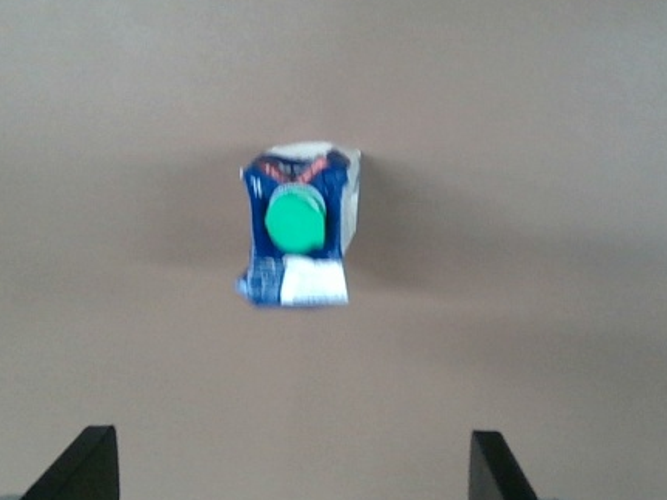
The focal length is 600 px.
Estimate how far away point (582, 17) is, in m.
0.472
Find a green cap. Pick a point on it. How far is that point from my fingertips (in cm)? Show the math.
Where the fingertips would meet: at (300, 445), depth ≈ 16.4 cm
Green cap: at (296, 209), depth ≈ 31.4 cm
Ahead = object depth - fingertip depth = 31.4 - 16.4 = 15.0 cm
Right of the fingertips ≈ -1.2 cm
Down from the fingertips ≈ -6.9 cm
Straight-line distance = √(ahead² + right² + down²) = √(15.0² + (-1.2)² + (-6.9)²) = 16.6 cm
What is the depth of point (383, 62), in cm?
48.7
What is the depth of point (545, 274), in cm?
51.7
